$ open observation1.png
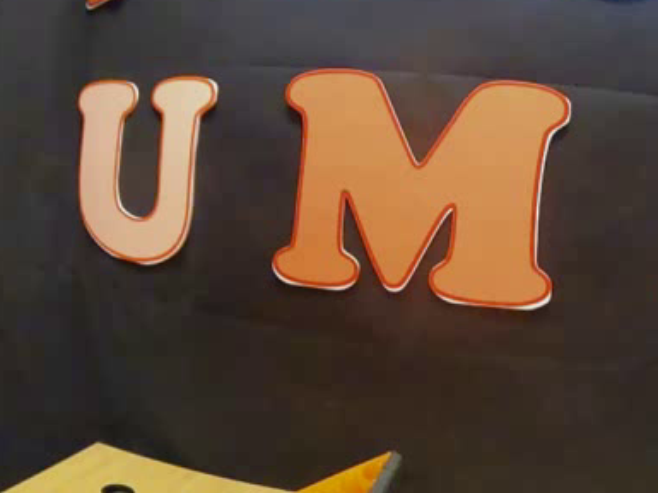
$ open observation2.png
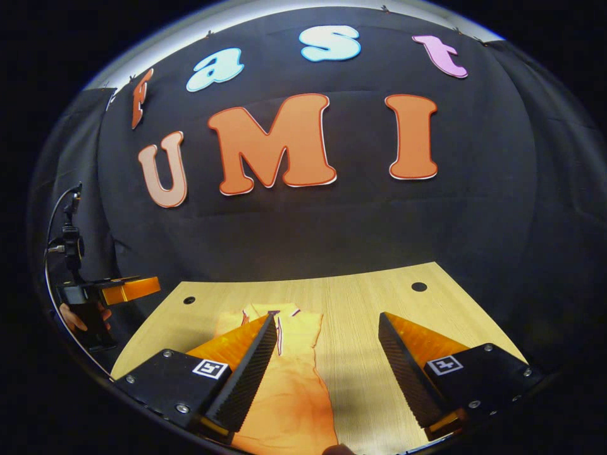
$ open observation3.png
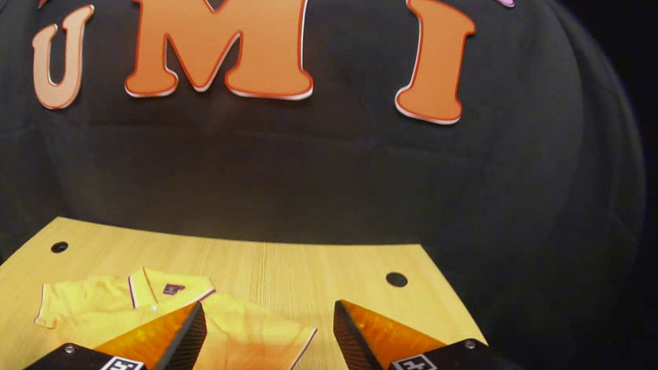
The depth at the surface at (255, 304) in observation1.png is 72.4 centimetres.
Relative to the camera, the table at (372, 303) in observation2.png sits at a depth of 52.4 centimetres.
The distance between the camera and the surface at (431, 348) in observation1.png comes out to 66.2 centimetres.
